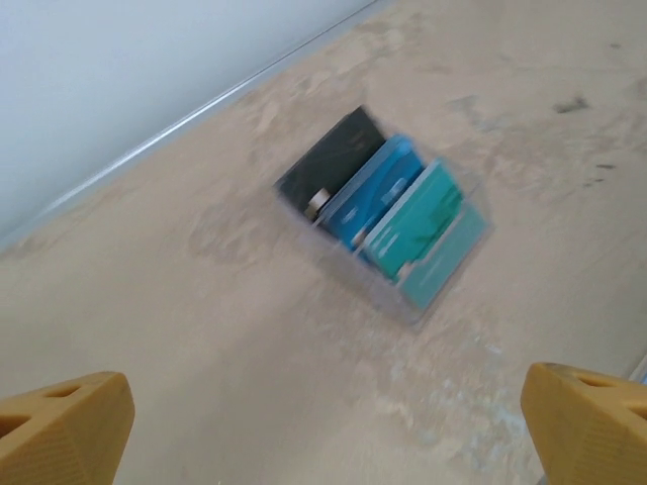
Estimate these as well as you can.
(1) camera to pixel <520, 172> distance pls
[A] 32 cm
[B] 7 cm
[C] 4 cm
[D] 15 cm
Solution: [A] 32 cm
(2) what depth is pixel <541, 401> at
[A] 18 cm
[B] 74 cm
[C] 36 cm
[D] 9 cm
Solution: [D] 9 cm
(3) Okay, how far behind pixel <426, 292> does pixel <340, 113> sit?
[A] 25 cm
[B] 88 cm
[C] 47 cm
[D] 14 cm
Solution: [D] 14 cm
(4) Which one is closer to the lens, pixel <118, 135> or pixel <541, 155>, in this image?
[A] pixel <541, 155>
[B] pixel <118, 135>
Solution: [A] pixel <541, 155>
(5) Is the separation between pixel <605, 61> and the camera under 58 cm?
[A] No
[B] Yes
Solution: [B] Yes
